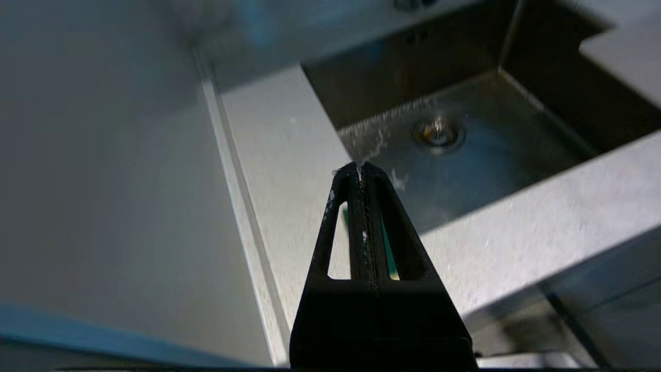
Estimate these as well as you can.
(1) Check whether the distance from the camera to the surface at column 478, row 299 is below 70 cm.
Solution: yes
(2) How much farther into the scene does the surface at column 496, row 60 lie than the surface at column 627, row 225? Answer in a sentence.
Solution: From the viewpoint, the surface at column 496, row 60 is farther than the surface at column 627, row 225 by approximately 36.0 cm.
(3) Which one is farther, camera-wise: the surface at column 295, row 248 or the surface at column 625, row 28? Answer in a sentence.
Solution: Of the two, the surface at column 295, row 248 and the surface at column 625, row 28, the farther is the surface at column 625, row 28.
(4) Q: distance between the surface at column 625, row 28 and the surface at column 496, row 60? Answer in a sentence.
Solution: The segment joining the surface at column 625, row 28 and the surface at column 496, row 60 has a length of 26.0 cm.
